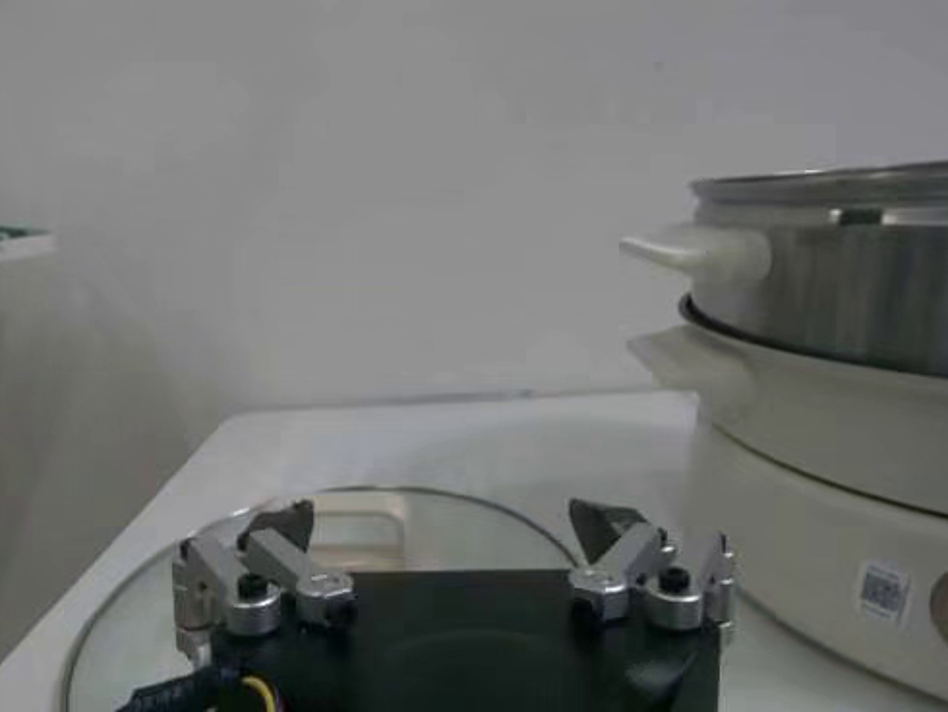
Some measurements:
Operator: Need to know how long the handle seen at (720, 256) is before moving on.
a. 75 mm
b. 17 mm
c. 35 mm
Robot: a. 75 mm
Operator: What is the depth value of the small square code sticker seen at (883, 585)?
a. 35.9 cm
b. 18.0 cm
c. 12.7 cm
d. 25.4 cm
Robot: d. 25.4 cm
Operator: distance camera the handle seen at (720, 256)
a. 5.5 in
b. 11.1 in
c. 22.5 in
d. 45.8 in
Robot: b. 11.1 in
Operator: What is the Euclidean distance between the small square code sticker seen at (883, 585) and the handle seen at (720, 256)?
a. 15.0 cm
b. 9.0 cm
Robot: a. 15.0 cm
